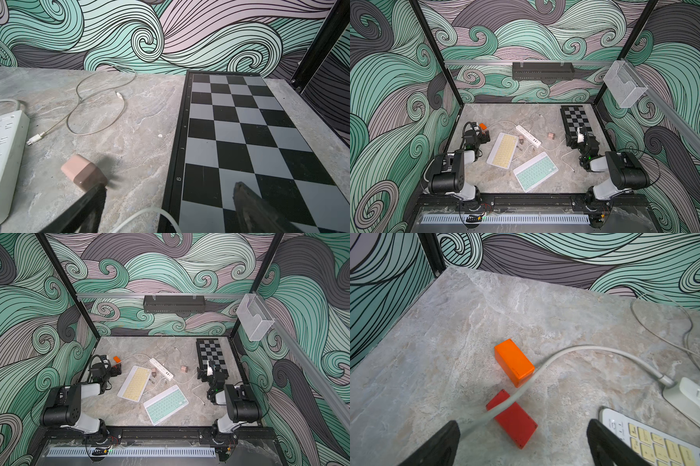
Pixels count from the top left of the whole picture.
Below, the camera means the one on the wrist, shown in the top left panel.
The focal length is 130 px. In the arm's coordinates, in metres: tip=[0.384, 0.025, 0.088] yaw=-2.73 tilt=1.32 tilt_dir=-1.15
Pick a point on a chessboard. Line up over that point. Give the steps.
Chessboard: at (239, 125)
Spot straight below the gripper: (169, 211)
Error right in the image: about 0.110 m
Error up in the image: about 0.107 m
Image right, in the arm's axes = (cos(yaw), sin(yaw)) = (cos(-2.73), sin(-2.73)) = (-0.916, -0.400)
Image up, in the arm's axes = (-sin(yaw), cos(yaw)) = (0.400, -0.916)
Move = error right * image right + error up * image up = 0.110 * (-0.916, -0.400) + 0.107 * (0.400, -0.916) = (-0.058, -0.142) m
New position = tip + move = (0.384, 0.025) + (-0.058, -0.142) = (0.326, -0.117) m
Distance to move = sqrt((-0.058)^2 + (-0.142)^2) = 0.153 m
Lined up before the move (within 0.02 m)? 0.153 >= 0.02, so no
